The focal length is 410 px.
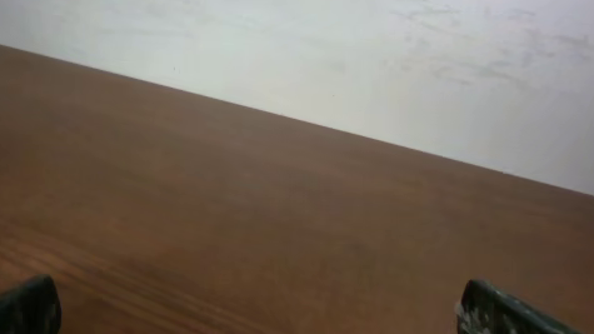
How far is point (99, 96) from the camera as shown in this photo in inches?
23.15

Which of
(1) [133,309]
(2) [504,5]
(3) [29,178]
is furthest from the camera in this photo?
(2) [504,5]

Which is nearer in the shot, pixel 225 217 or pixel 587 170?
pixel 225 217

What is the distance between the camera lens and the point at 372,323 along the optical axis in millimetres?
325

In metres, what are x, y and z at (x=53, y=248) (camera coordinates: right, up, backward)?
(-0.202, -0.068, -0.320)

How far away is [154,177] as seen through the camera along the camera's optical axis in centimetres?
43.8

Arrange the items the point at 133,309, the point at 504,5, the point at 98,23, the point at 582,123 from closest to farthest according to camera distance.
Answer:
the point at 133,309 → the point at 504,5 → the point at 582,123 → the point at 98,23

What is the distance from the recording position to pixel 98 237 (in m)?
0.342

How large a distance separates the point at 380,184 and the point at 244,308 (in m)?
0.267

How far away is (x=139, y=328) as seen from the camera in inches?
10.87

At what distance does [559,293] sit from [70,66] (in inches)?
29.66

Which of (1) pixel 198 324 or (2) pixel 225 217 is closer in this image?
(1) pixel 198 324

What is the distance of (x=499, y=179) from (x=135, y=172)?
1.585 feet

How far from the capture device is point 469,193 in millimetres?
538

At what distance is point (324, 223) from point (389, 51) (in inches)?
10.99

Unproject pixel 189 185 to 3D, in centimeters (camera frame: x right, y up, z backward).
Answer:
(-11.8, -2.0, -43.7)

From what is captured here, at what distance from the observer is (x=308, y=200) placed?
1.493 ft

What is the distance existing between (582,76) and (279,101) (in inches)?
15.62

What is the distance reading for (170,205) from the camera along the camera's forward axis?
400 mm

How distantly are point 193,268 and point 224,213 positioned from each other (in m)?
0.083

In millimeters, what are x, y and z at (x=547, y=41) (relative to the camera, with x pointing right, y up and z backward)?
(309, 156, -527)

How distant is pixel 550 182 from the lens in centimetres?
60.2

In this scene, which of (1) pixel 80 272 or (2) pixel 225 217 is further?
(2) pixel 225 217
